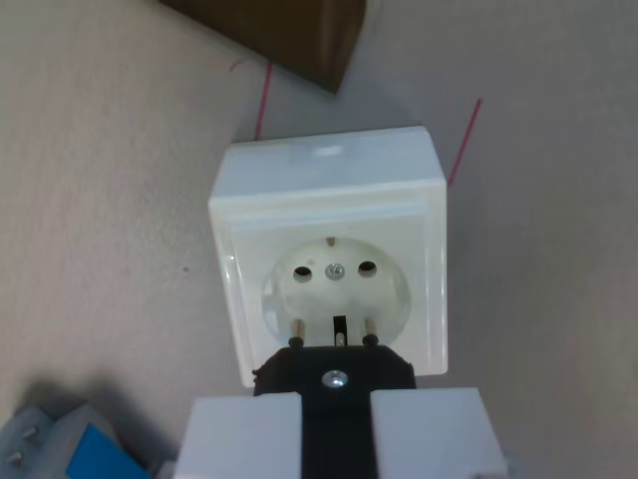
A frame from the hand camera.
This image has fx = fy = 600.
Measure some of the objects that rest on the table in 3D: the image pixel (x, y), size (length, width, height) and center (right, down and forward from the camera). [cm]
- white power socket: [314, 231], [5.9, 5.8, 5.2], [0.5, 0.2, 18.2] cm

